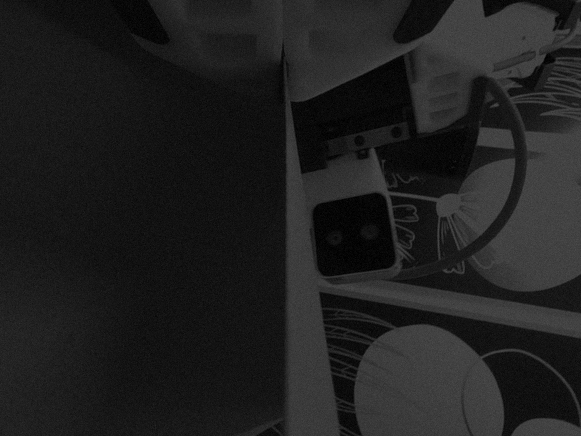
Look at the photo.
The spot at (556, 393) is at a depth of 587 millimeters.
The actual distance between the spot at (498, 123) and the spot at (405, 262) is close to 336 millimeters.
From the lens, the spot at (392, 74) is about 182 millimeters away.
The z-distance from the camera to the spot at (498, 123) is 703 millimeters.
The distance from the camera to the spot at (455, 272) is 660 millimeters.
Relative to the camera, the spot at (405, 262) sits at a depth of 675 millimeters.
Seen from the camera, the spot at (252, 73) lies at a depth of 74 millimeters.
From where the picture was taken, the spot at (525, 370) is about 604 millimeters away.
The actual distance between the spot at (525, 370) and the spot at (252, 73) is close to 730 millimeters.
